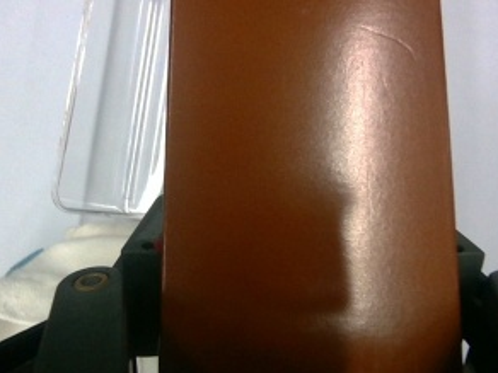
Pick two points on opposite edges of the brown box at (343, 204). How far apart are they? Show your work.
True size ≈ 5.6 cm
Edges: (167, 204), (452, 204)
Size in the image = 452 - 167 = 285 px
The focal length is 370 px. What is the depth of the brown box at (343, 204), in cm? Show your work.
Depth = focal length * true size / size in the image = 370 * 5.6 / 285 = 7.3 cm
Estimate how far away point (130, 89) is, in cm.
27.6
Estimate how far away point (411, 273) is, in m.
0.07
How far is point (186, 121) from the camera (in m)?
0.07
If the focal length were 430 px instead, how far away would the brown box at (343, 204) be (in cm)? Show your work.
Depth = focal length * true size / size in the image = 430 * 5.6 / 285 = 8.4 cm
